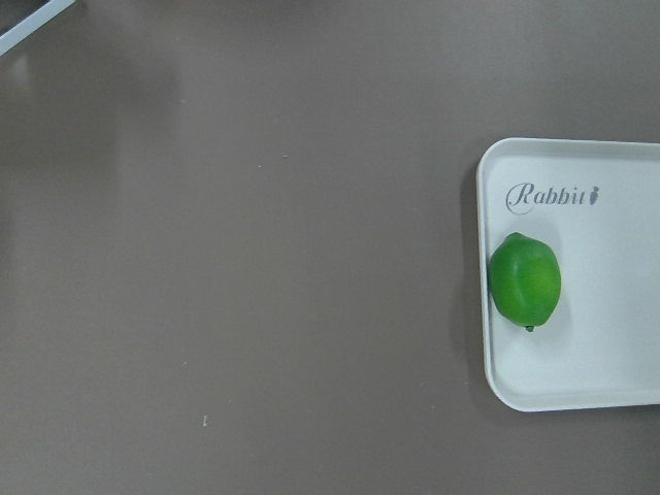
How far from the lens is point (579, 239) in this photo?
0.410 meters

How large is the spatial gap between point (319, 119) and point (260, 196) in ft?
0.263

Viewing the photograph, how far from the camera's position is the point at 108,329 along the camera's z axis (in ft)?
1.135

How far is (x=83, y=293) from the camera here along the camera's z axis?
1.136ft

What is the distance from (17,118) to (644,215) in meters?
0.518

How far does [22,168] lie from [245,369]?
221 mm

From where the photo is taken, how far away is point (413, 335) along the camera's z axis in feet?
1.245

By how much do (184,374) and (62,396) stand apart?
84 mm

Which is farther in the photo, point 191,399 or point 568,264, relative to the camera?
point 568,264

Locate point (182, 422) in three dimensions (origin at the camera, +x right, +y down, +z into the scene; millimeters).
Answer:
(-107, 124, 346)

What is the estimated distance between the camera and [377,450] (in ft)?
1.197

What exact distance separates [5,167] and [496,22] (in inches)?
16.39

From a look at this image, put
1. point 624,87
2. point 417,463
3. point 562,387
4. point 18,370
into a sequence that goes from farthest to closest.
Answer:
point 624,87 > point 562,387 > point 417,463 > point 18,370

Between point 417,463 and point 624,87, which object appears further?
point 624,87

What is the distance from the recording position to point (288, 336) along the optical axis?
0.365m

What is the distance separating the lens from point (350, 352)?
0.370 metres

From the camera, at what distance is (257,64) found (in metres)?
0.387

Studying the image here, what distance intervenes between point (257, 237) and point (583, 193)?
0.282 m

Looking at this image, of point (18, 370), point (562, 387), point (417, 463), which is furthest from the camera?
point (562, 387)

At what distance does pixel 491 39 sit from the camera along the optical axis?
422mm

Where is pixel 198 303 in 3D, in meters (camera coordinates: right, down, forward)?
(-0.098, 0.040, 0.358)

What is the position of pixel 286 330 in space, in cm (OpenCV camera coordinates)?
(-3.4, 6.1, 36.5)

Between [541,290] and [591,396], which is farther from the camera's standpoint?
[591,396]
